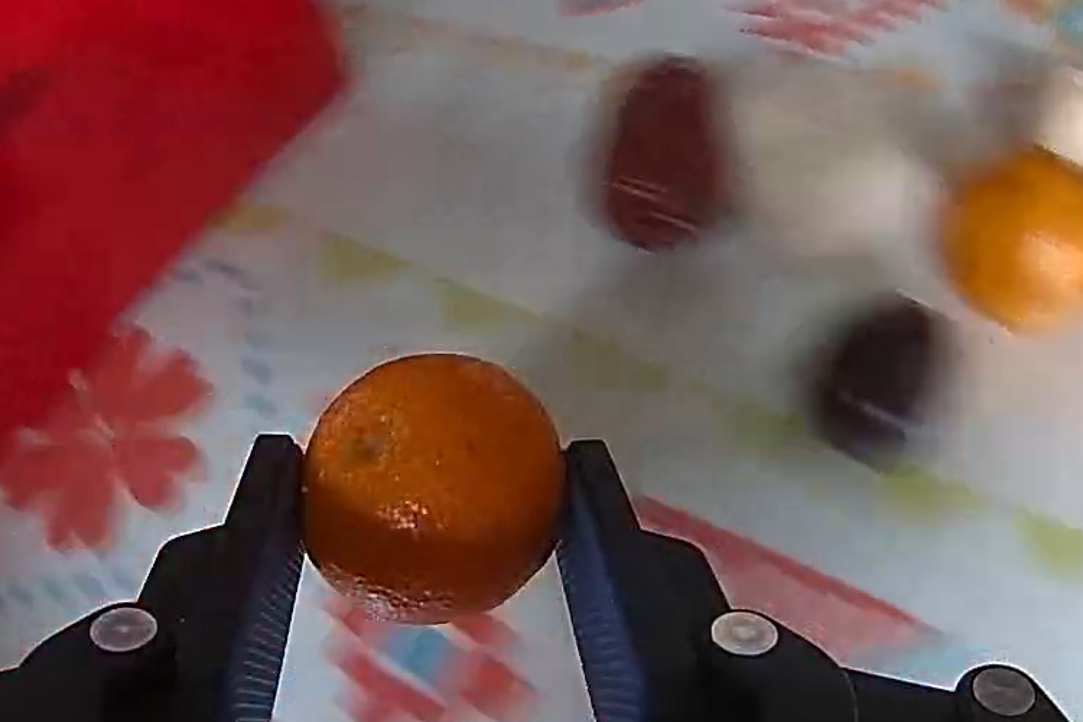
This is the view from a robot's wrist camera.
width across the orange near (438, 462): 3.2 centimetres
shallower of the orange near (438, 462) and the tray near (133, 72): the orange
